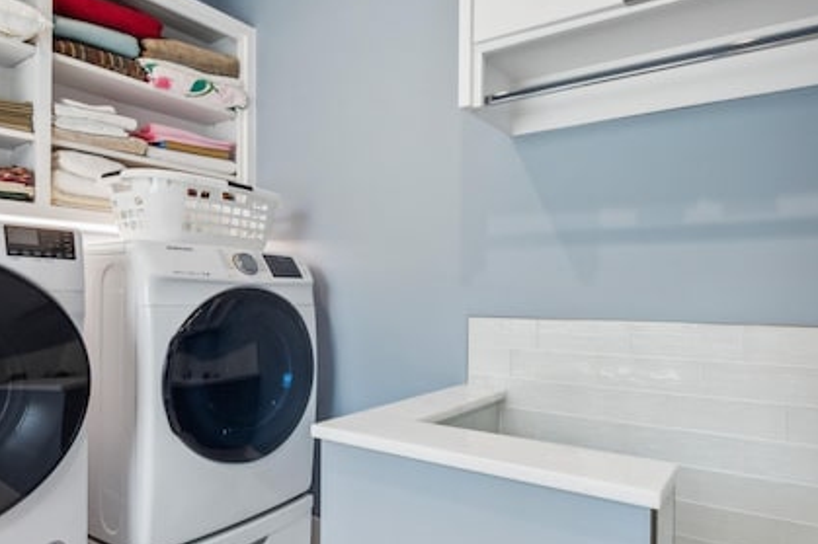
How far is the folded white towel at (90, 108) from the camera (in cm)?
191.2
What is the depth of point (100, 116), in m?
1.92
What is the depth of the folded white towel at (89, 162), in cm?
186.9
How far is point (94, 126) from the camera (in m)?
1.91
